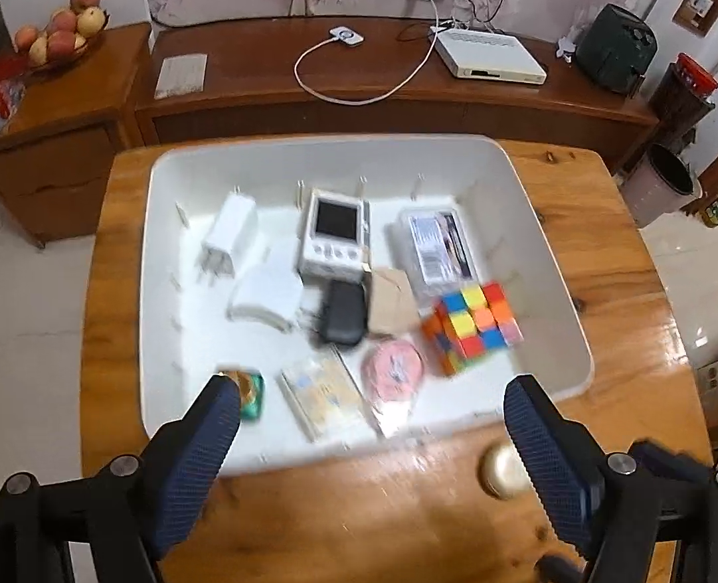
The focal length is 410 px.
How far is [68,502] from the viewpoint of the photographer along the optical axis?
2.51 inches

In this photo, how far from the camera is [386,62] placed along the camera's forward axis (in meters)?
0.96

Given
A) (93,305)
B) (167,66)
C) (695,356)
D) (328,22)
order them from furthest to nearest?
(695,356) > (328,22) > (167,66) > (93,305)

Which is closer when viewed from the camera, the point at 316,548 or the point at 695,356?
the point at 316,548

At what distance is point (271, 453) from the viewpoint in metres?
0.29

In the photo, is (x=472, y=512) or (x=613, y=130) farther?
(x=613, y=130)

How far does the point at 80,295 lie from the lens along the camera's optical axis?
956 mm

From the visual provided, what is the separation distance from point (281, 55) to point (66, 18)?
1.913 feet

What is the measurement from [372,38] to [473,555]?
120.5cm

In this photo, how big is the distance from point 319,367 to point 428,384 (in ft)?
0.31

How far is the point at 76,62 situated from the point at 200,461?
1.08 meters

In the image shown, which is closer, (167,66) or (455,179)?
(455,179)

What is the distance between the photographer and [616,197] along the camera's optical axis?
1.549 ft

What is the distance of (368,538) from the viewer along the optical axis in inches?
10.68

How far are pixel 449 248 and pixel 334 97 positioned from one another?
0.72 m

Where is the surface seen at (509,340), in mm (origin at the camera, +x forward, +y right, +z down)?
(296, 114, 39)

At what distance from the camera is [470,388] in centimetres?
33.1

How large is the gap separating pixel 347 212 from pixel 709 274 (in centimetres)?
187.0

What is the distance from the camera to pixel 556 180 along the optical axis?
46.2 cm

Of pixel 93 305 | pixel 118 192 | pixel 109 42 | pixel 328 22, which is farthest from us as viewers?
pixel 328 22

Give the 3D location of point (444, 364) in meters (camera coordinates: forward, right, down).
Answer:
(0.330, 0.071, 0.061)

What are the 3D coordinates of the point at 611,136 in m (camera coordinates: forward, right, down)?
(1.219, 0.932, -0.565)

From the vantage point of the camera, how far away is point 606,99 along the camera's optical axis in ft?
3.63
